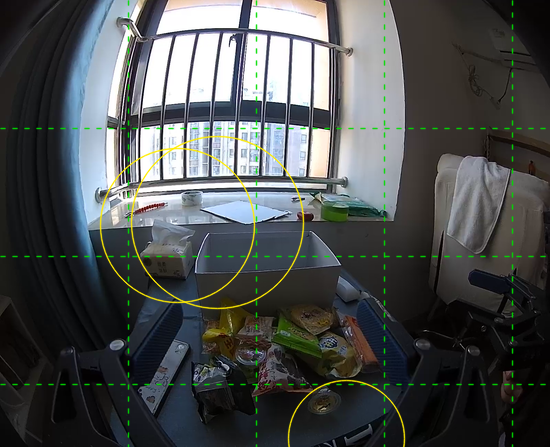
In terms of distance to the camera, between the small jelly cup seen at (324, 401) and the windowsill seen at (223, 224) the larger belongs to the windowsill.
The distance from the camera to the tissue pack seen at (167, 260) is 0.513 metres.
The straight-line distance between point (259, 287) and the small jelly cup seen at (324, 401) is 0.238 metres.
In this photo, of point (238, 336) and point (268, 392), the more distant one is point (238, 336).
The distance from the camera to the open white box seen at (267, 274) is 0.387 metres.
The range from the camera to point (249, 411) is 0.202 metres.
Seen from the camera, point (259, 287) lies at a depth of 0.394 metres.
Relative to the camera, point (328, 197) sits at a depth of 0.971 metres.
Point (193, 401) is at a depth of 0.230 metres.
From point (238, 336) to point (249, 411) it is 0.130 metres.
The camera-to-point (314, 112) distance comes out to 1.017 metres.
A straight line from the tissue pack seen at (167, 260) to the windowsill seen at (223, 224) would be 0.204 metres long.
